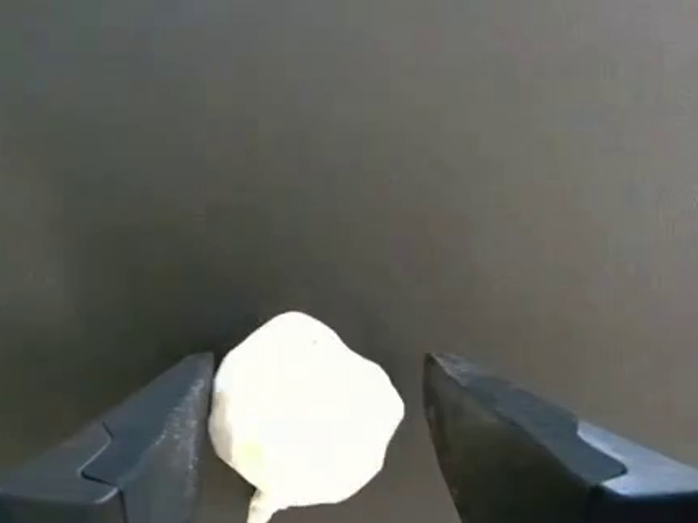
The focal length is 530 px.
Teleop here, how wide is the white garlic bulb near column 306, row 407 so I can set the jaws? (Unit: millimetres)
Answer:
About 36mm.
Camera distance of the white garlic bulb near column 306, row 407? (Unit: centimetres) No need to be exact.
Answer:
About 10cm from the camera.
